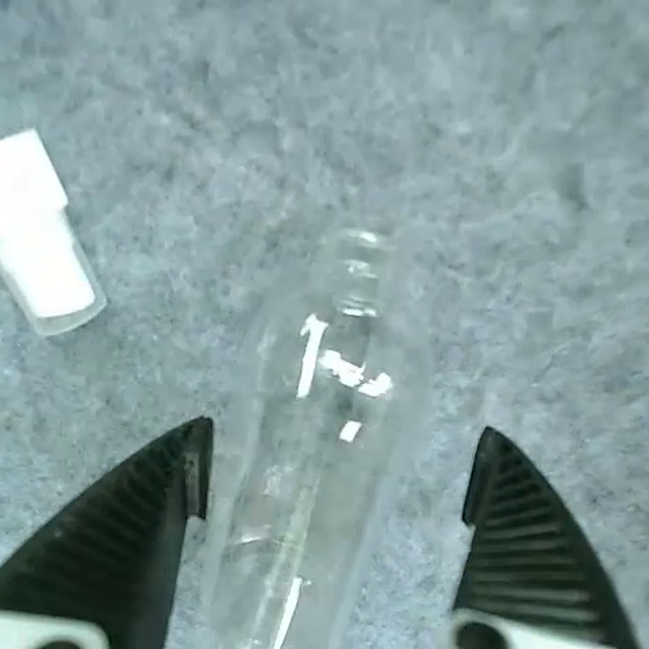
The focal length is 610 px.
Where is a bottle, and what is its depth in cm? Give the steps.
Location: (323, 426)
Opposite edges: (227, 419), (395, 473)
Span in pixels = sqrt((395 - 227)**2 + (473 - 419)**2) = 176 px
Actual span ~ 5.0 cm
Distance = focal length * actual span / span in pixels = 610 * 5.0 / 176 = 17.3 cm
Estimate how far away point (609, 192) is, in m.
0.135
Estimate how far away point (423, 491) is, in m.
0.175
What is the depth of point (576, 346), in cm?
15.2
